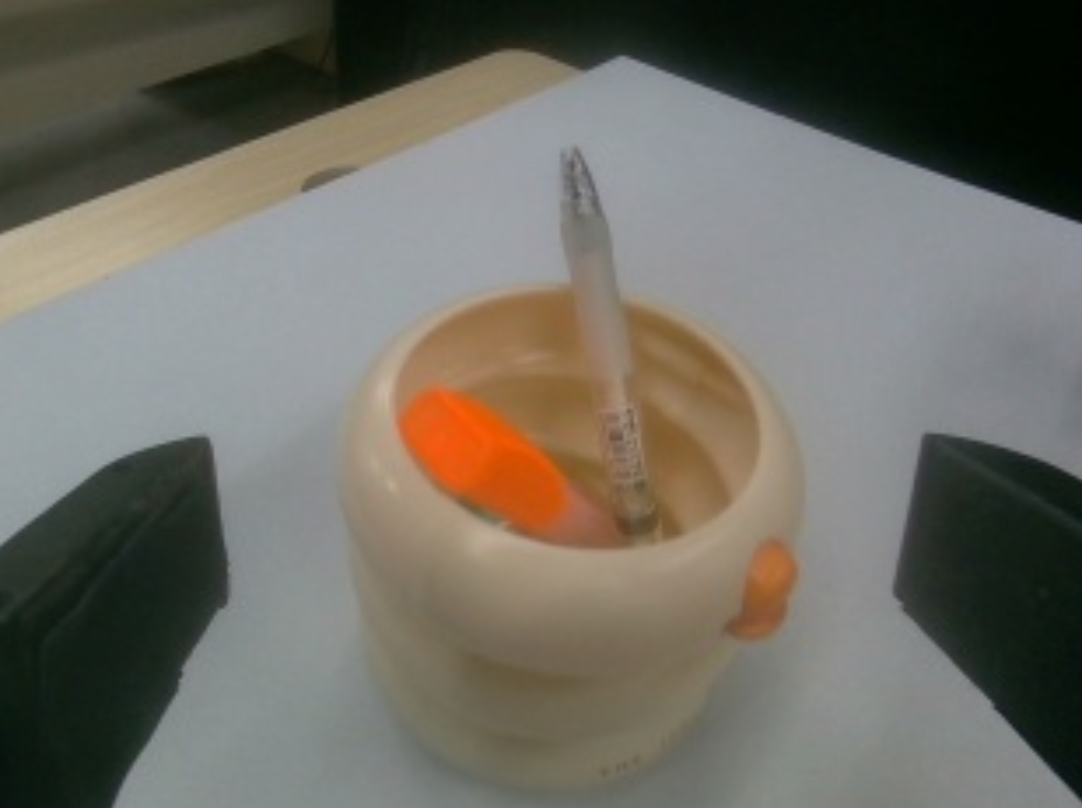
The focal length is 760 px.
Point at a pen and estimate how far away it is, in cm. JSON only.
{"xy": [583, 218], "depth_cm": 17.2}
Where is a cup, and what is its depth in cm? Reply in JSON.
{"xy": [551, 648], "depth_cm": 13.9}
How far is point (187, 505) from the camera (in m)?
0.085
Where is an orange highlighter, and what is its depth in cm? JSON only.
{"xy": [484, 463], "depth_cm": 14.9}
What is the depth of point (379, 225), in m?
0.380
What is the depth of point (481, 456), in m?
0.149
